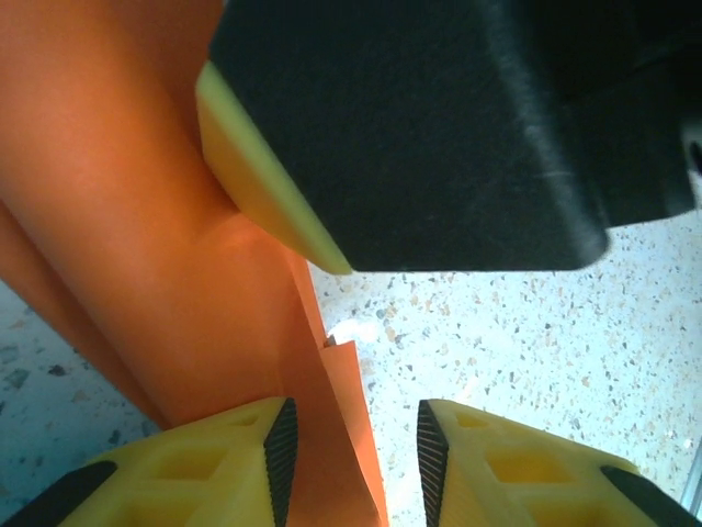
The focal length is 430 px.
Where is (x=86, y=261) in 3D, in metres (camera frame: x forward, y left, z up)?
(0.077, 0.048, 0.000)

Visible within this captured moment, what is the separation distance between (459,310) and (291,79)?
0.098m

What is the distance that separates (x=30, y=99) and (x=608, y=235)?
0.094 meters

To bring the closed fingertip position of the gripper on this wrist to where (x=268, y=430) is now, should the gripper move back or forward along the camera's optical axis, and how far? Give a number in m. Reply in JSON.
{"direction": "back", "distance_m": 0.020}

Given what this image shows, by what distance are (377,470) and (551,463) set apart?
0.196ft

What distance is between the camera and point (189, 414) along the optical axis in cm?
8.7

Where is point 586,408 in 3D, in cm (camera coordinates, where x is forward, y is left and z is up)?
(16.9, -9.4, -5.8)

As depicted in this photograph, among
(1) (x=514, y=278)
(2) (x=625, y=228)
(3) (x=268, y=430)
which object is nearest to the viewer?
(3) (x=268, y=430)

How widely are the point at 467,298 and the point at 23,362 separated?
0.366ft

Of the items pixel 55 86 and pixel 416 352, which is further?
pixel 416 352

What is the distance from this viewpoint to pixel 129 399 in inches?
3.24

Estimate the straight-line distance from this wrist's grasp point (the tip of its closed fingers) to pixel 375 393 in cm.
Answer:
2.1

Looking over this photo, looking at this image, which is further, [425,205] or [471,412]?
[471,412]

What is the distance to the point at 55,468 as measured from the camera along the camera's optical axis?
2.99 inches

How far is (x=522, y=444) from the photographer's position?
2.70 inches

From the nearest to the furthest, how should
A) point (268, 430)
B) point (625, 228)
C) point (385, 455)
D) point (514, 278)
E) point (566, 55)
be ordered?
point (566, 55)
point (268, 430)
point (385, 455)
point (514, 278)
point (625, 228)

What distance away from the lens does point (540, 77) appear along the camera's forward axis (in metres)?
0.044

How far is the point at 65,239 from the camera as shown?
75mm

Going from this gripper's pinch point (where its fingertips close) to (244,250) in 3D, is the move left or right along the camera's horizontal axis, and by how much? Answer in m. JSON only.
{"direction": "left", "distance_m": 0.024}

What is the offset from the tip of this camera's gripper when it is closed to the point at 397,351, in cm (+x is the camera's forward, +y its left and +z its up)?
(2.5, -1.2, 1.0)

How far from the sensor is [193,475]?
6.9cm

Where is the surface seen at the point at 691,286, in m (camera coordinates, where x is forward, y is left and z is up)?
(0.227, -0.183, -0.012)

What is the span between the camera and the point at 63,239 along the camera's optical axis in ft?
0.246

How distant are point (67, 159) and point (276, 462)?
0.066m

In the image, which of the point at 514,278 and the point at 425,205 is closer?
the point at 425,205

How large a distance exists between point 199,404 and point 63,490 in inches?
1.26

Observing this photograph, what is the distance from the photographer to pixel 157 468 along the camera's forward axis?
63mm
